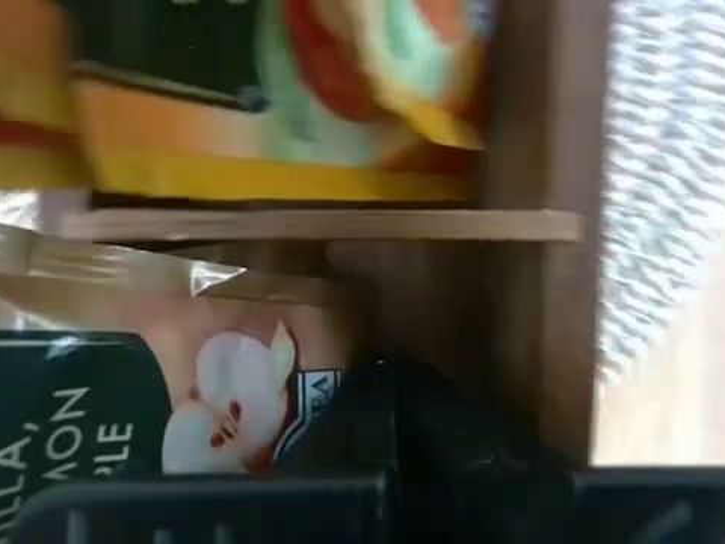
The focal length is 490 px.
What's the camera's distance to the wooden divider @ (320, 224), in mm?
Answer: 74 mm.
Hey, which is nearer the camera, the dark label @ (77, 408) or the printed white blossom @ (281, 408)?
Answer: The dark label.
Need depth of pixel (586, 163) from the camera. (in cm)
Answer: 7.8 cm.
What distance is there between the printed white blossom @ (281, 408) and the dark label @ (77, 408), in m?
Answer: 0.033 m.
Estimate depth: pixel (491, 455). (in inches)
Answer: 2.4 in.
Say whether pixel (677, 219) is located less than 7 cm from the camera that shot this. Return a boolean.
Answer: False
